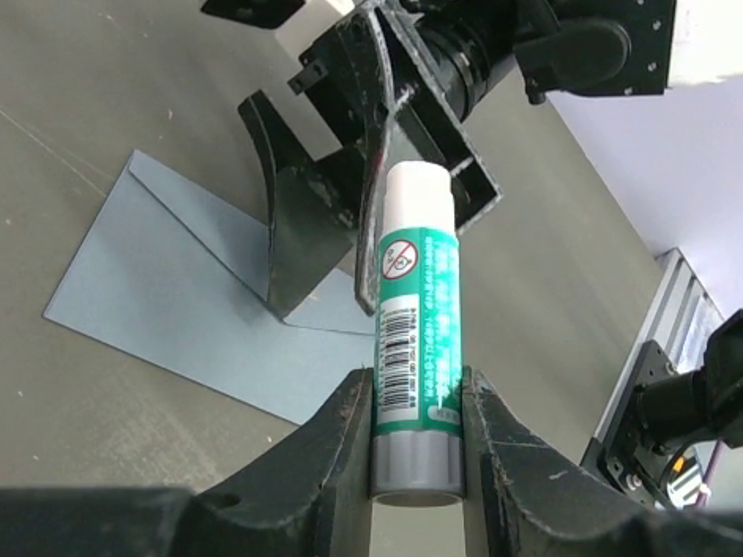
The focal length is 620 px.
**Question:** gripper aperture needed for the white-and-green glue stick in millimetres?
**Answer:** 19 mm

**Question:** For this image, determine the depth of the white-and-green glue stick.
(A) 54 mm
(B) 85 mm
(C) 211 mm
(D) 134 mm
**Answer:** D

